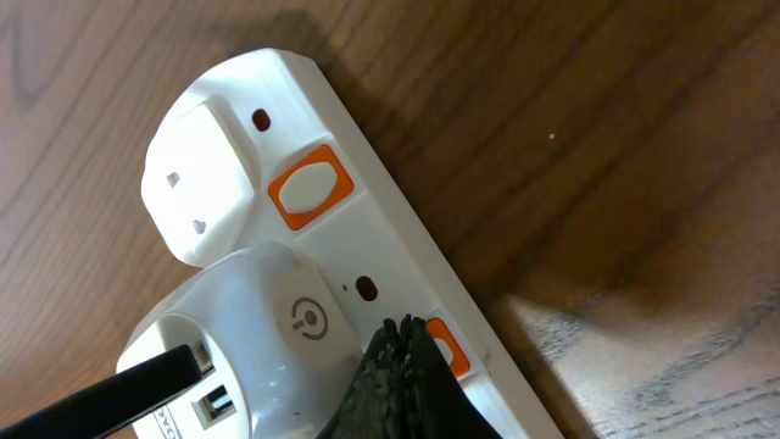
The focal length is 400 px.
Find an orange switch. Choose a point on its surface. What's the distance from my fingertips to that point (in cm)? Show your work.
Where the fingertips would meet: at (385, 363), depth ≈ 9.5 cm
Orange switch: at (461, 359), depth ≈ 10.2 cm
Ahead = object depth - fingertip depth = 10.2 - 9.5 = 0.7 cm
Right of the fingertips ≈ 2.0 cm
Down from the fingertips ≈ 0.2 cm
Straight-line distance = √(ahead² + right² + down²) = √(0.7² + 2.0² + 0.2²) = 2.1 cm
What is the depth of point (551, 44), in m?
0.098
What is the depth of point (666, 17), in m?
0.087
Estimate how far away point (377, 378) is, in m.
0.072
